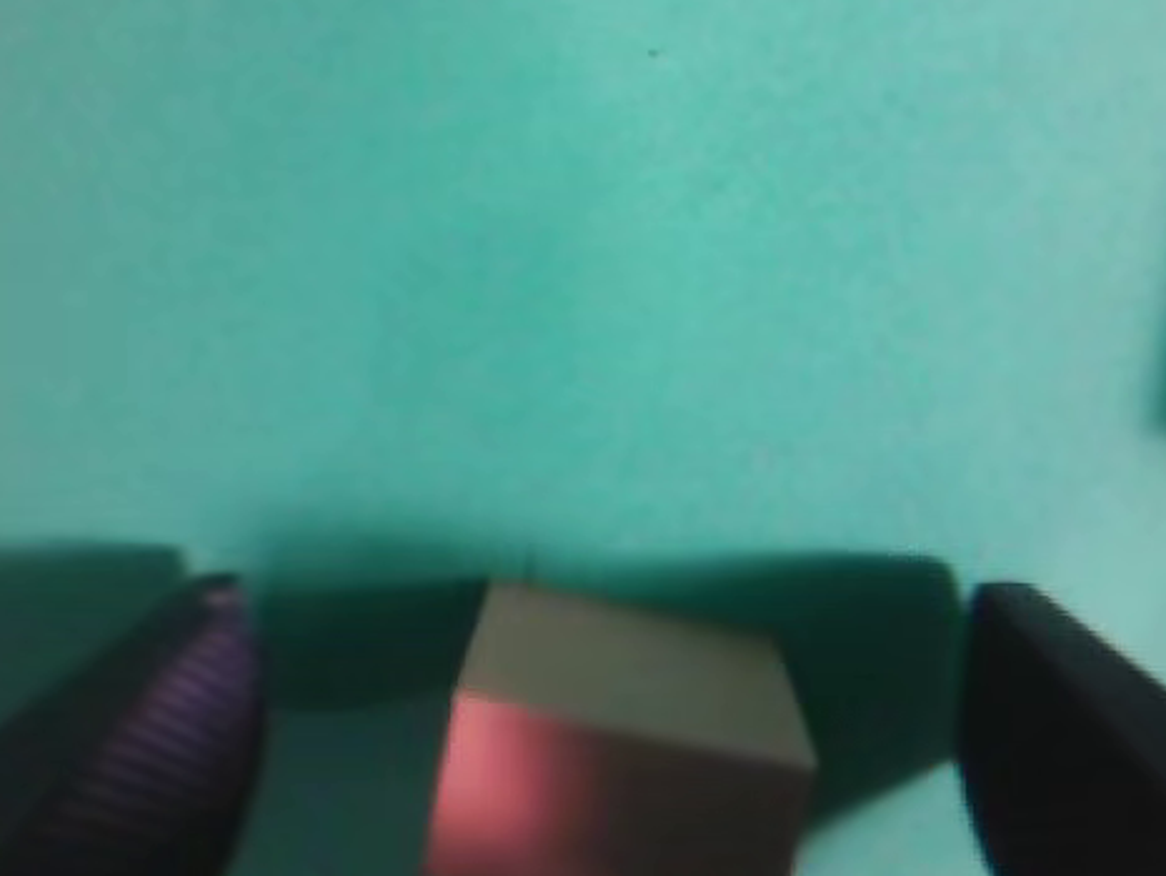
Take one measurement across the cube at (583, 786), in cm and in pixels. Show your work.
Real size ≈ 2.9 cm
Edge pixels: (445, 759), (798, 828)
Size in the image = √((798 - 445)² + (828 - 759)²) = 360 px
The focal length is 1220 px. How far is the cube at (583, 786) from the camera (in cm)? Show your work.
Depth = focal length · real size / size in the image = 1220 · 2.9 / 360 = 9.8 cm
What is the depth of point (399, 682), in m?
0.132
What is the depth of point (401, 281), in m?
0.127
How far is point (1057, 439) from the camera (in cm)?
12.6
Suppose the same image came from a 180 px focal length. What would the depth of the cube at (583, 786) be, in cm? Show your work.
Depth = focal length · real size / size in the image = 180 · 2.9 / 360 = 1.4 cm
